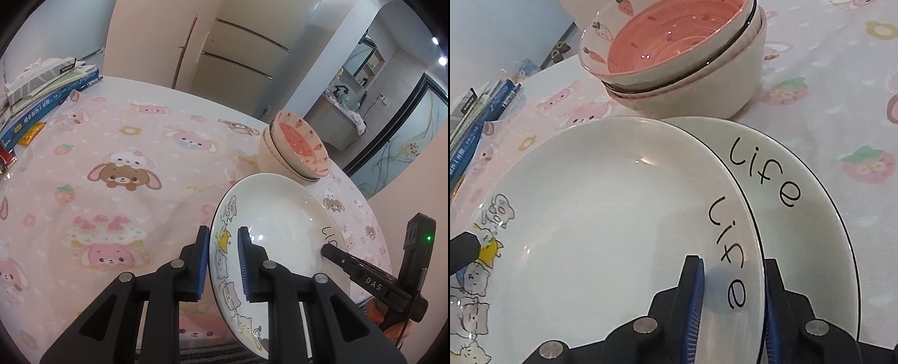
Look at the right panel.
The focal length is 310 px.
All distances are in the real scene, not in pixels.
### Compute the norm of the vector from the point at (675,77) to the point at (523,324). Tell me briefly.
About 6.9 in apart.

### Who's farther from the camera here, the point at (617,271) or the point at (779,348)? Tell me briefly.
Farther: the point at (617,271)

### Tell me the distance from the viewpoint to the point at (460,200). Tell me briefly.
Looks like 16.1 in.

### camera distance: the point at (781,18) less than the point at (523,324)? Yes or no?
no

### What's the range from the camera to the point at (675,77)? Tell me briefly.
Looks like 6.4 in.

